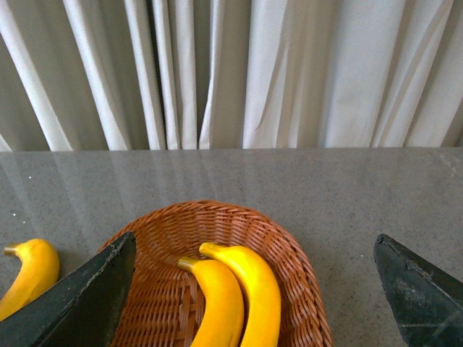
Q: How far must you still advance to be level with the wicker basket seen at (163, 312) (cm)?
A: About 12.2 centimeters.
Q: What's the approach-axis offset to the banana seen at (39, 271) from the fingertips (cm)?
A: About 15.9 centimeters.
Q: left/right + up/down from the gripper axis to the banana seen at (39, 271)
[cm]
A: To center the banana seen at (39, 271) on the tool axis, the gripper moves 23.5 centimeters to the left and 19.6 centimeters down.
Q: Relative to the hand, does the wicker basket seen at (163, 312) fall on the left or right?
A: left
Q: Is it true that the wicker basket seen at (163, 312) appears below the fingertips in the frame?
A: Yes.
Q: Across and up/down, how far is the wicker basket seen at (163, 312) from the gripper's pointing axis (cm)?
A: Aligning the claw with the wicker basket seen at (163, 312) in gripper coordinates takes 8.4 centimeters to the left and 21.8 centimeters down.
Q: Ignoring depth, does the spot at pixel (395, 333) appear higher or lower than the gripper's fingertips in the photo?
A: The spot at pixel (395, 333) is lower in the photo.
